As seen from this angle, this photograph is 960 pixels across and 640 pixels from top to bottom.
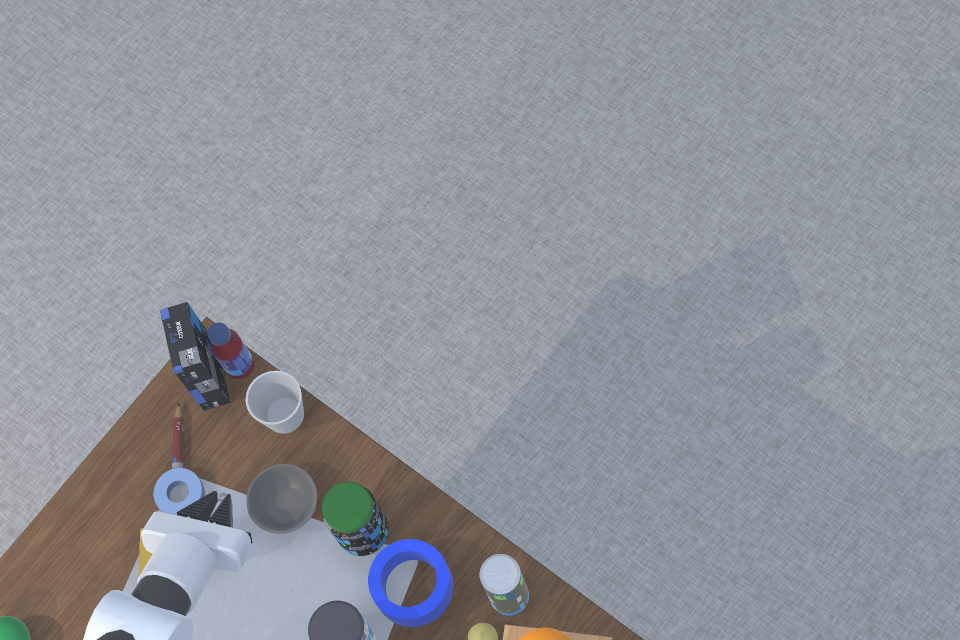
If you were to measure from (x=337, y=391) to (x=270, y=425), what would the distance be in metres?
0.769

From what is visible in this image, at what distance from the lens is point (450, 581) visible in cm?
261.8

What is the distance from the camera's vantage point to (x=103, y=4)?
12.464 ft

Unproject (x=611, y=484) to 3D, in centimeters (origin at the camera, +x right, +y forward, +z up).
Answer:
(22.5, 333.9, -28.1)

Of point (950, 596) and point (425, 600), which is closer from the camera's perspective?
point (425, 600)

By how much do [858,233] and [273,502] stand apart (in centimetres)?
127.5

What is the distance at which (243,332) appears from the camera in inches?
138.44

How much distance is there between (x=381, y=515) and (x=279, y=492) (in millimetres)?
177

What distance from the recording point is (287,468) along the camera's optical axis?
2.702 m

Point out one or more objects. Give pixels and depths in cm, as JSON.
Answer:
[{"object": "can", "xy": [504, 584], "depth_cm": 250.3}, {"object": "cup", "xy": [276, 401], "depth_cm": 276.8}]

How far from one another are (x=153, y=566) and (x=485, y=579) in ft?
1.491

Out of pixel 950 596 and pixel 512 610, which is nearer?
pixel 512 610

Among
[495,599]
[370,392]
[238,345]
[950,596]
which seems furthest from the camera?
[370,392]

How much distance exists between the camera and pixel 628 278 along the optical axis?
347.1 centimetres

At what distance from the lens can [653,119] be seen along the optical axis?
3.578m

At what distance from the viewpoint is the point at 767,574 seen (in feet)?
10.673

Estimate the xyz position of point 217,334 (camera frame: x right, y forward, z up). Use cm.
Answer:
(-36.0, 267.6, -2.0)

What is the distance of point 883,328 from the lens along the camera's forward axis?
338.5 centimetres
